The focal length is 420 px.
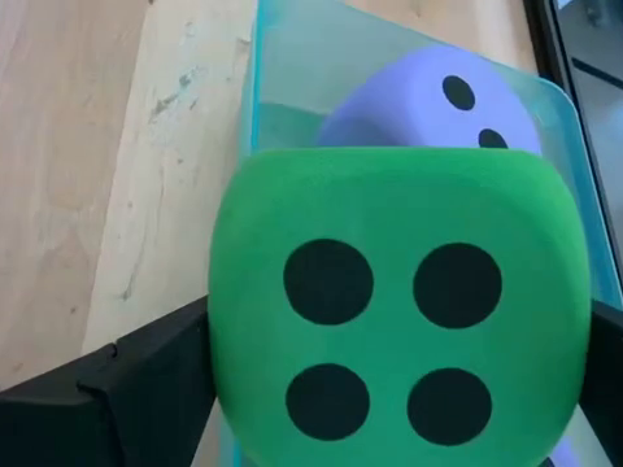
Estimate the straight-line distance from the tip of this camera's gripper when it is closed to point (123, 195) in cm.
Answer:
11.8

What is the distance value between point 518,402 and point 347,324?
37 mm

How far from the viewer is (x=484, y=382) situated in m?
0.08

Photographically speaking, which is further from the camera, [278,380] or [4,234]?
[4,234]

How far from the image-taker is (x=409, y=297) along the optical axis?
7.7cm

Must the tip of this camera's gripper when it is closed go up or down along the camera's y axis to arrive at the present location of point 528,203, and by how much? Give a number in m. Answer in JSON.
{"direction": "up", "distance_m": 0.025}

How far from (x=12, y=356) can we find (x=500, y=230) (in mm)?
158

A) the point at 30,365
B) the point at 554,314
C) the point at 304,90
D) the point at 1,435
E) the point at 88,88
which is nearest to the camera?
the point at 1,435

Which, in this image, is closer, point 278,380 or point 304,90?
point 278,380

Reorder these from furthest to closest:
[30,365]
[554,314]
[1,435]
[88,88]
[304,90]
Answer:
[304,90] → [88,88] → [30,365] → [554,314] → [1,435]

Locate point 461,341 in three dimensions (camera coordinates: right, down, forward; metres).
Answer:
(0.028, 0.020, 0.077)

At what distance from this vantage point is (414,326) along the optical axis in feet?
0.26

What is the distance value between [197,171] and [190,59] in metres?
0.06

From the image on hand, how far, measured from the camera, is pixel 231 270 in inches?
3.13

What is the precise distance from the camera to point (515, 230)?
0.241 ft

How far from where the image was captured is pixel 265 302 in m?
0.08

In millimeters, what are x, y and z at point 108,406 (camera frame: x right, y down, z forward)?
(-29, 25, 63)

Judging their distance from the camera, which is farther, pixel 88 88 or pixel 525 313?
pixel 88 88

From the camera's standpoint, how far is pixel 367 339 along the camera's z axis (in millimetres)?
79

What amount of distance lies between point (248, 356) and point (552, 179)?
0.07 m

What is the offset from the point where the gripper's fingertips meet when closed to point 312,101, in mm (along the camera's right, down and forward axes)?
(-19, -84, 102)

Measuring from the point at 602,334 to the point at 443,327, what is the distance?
0.111 ft

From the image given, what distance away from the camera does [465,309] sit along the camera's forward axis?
7.7cm

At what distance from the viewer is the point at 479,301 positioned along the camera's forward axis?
7.6cm

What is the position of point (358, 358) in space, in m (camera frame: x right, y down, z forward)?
(0.009, 0.024, 0.080)

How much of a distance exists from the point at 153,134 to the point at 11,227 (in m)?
0.06

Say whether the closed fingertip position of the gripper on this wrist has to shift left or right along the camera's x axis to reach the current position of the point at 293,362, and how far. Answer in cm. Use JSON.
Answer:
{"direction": "left", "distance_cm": 2.3}
